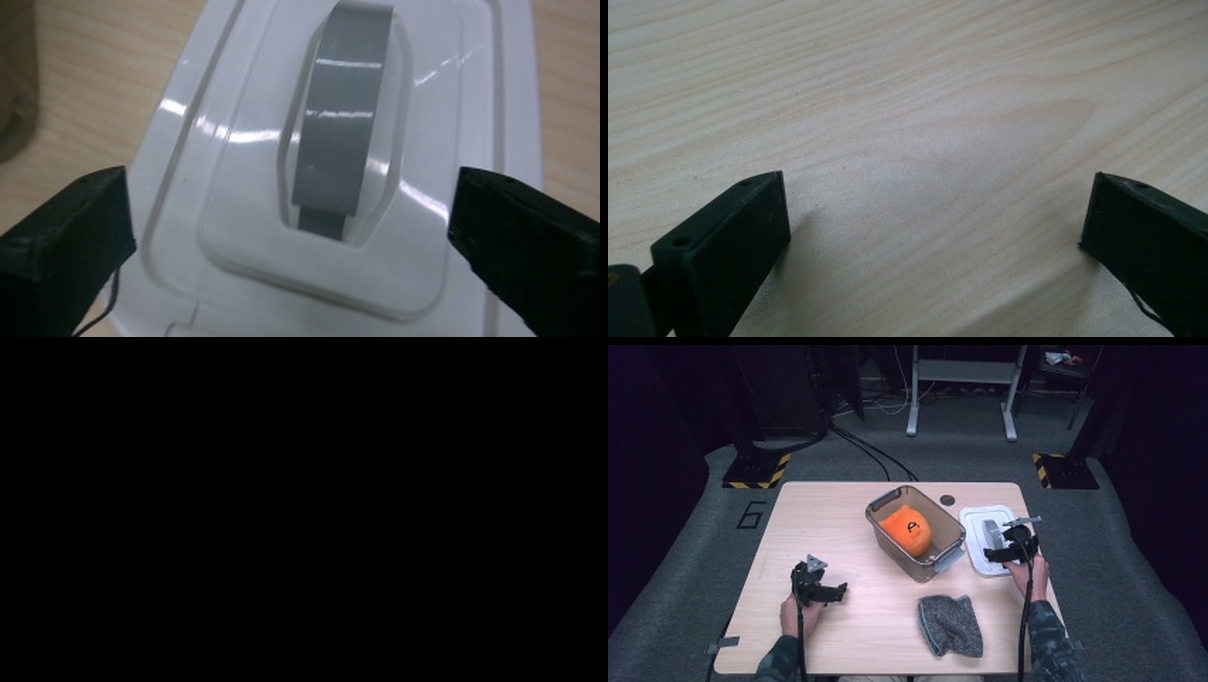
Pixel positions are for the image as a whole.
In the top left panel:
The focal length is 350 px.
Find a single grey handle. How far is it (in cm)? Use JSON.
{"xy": [341, 132], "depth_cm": 12.4}
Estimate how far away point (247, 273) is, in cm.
14.1
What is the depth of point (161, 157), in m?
0.16
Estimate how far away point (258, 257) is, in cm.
14.5
